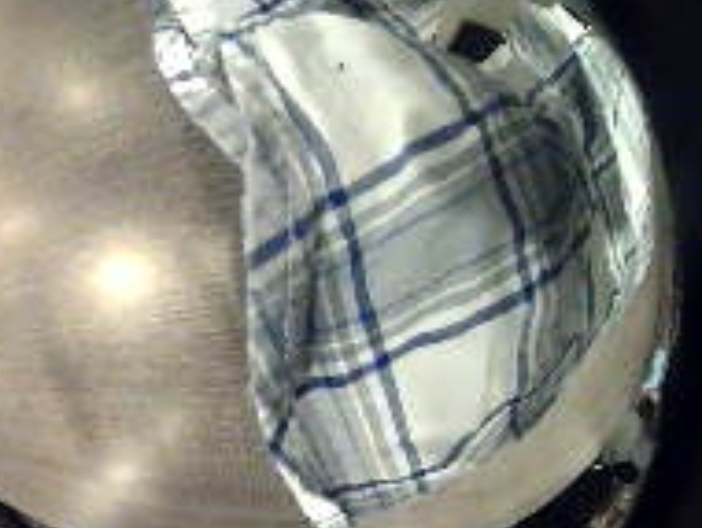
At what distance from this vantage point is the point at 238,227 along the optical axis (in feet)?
0.257

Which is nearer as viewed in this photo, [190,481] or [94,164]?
[94,164]

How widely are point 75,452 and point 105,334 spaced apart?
0.090m

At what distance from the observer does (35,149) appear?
5.1 centimetres

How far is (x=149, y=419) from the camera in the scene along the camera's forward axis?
0.268 ft

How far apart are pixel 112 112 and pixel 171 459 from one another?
0.484ft

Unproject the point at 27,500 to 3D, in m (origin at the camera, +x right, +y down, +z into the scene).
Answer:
(-0.230, 0.214, 0.066)

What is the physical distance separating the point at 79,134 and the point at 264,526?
0.667 ft

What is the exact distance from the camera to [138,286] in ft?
0.237

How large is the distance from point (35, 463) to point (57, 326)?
0.131 m

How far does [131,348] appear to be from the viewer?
75 mm

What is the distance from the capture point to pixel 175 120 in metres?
0.068

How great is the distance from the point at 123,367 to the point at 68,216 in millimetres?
64

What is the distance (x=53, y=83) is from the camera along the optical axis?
50 millimetres

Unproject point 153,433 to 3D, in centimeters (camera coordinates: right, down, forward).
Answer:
(-7.5, 7.5, 8.3)

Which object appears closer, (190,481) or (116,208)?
(116,208)

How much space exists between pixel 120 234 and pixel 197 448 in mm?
96

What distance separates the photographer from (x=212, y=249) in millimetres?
78

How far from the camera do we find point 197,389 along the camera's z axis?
84mm

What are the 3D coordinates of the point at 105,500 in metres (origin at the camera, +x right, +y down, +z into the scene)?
(-0.123, 0.150, 0.084)
